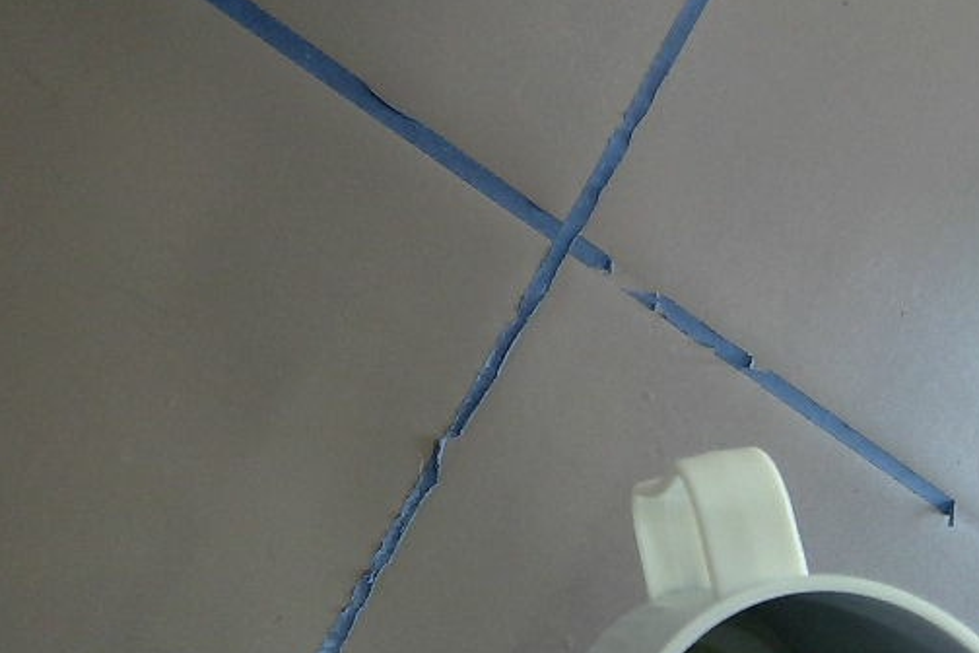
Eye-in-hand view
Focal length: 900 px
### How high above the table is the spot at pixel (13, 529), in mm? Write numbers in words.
Zero millimetres

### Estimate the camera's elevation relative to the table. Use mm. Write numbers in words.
Three hundred seventy-two millimetres

